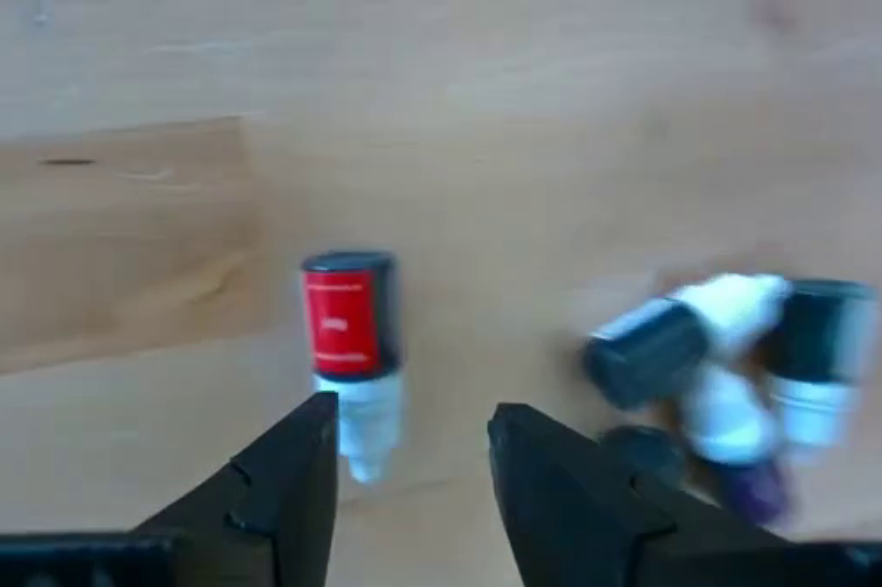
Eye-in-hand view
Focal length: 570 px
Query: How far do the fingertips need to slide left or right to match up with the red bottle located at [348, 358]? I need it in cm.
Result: left by 1.4
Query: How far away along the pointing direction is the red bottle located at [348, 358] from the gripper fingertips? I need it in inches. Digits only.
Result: 0.3
